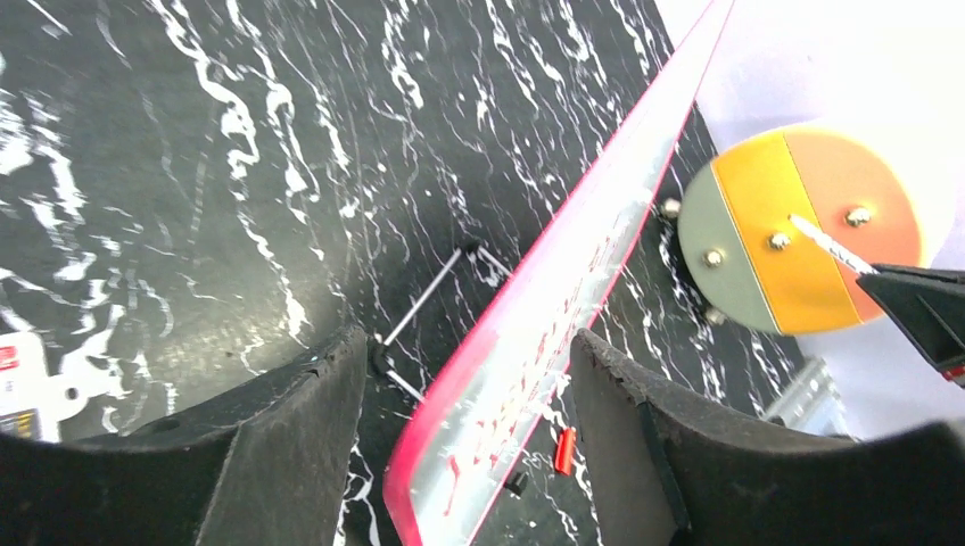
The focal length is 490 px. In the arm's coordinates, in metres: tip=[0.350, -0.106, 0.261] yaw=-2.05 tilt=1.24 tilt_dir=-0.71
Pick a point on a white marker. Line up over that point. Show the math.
White marker: pixel (846, 256)
Where the gripper would land: (465, 336)
Gap right in the image ~ 0.385 m
Gap up in the image ~ 0.108 m
Image right, in the arm's axes = (cos(yaw), sin(yaw)) = (cos(-2.05), sin(-2.05)) = (-0.461, -0.887)
Image up, in the arm's axes = (-sin(yaw), cos(yaw)) = (0.887, -0.461)
Move = gap right * image right + gap up * image up = 0.385 * (-0.461, -0.887) + 0.108 * (0.887, -0.461) = (-0.082, -0.391) m
Target = tip + move = (0.350, -0.106) + (-0.082, -0.391) = (0.268, -0.497) m
Distance to move = sqrt((-0.082)**2 + (-0.391)**2) = 0.400 m
Lined up before moving (within 0.02 m)? 0.400 >= 0.02, so no
